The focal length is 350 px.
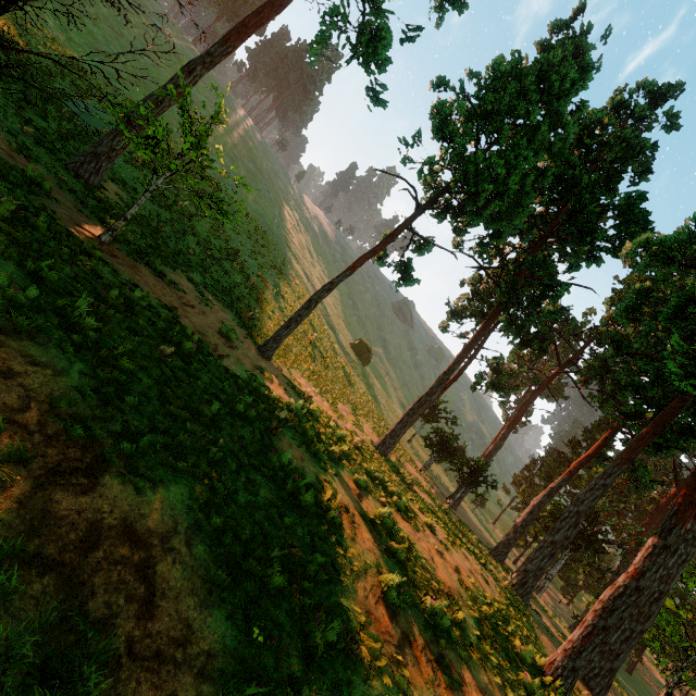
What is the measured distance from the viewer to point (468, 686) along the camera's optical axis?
6.35 metres

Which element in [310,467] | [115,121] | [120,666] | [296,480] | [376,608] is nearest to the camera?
[120,666]

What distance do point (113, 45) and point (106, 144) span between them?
106ft

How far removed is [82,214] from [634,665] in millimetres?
61375

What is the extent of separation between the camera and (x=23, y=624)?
8.49 feet

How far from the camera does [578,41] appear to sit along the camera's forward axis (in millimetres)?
17672

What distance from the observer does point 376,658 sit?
5242mm

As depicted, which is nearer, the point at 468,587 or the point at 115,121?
the point at 468,587

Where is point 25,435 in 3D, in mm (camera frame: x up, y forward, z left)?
(-896, 3561, 3299)

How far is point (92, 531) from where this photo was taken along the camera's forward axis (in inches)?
136

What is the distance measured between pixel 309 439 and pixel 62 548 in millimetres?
7549

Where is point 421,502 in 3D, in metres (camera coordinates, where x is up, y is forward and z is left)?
(-7.79, 17.50, -3.69)

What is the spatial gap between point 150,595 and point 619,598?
1241 centimetres

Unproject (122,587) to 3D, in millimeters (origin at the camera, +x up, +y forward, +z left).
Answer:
(-2297, 3334, 2162)

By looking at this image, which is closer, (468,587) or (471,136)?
(468,587)

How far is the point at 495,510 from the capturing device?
6650cm

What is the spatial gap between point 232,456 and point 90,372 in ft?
8.81

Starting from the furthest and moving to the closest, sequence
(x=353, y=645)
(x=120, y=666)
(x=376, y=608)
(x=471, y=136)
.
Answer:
1. (x=471, y=136)
2. (x=376, y=608)
3. (x=353, y=645)
4. (x=120, y=666)

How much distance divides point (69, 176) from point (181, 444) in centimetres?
1275

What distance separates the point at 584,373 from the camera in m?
36.9

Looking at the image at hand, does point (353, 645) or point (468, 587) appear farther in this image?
point (468, 587)

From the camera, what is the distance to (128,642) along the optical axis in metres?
3.08

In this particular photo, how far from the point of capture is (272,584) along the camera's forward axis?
4652 millimetres
